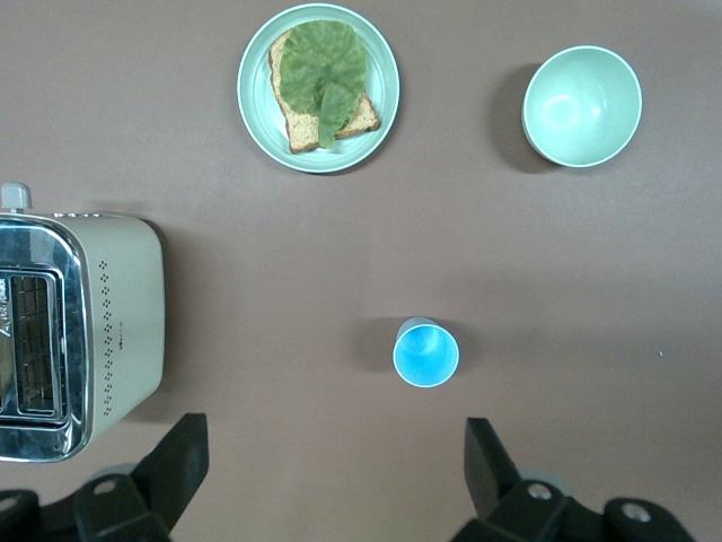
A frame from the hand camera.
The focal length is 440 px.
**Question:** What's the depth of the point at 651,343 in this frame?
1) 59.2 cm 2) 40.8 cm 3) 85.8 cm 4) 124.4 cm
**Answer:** 1) 59.2 cm

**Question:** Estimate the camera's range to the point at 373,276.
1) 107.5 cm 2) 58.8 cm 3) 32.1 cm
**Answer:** 2) 58.8 cm

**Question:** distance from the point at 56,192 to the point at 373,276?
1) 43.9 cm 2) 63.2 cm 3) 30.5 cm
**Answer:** 1) 43.9 cm

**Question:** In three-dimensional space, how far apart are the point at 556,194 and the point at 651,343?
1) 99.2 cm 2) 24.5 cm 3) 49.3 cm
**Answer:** 2) 24.5 cm

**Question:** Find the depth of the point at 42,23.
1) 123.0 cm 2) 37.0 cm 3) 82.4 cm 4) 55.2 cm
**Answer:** 4) 55.2 cm

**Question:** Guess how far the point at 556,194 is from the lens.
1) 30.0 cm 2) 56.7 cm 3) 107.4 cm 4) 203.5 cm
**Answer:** 2) 56.7 cm

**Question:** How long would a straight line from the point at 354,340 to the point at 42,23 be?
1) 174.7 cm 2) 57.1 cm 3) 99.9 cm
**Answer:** 2) 57.1 cm

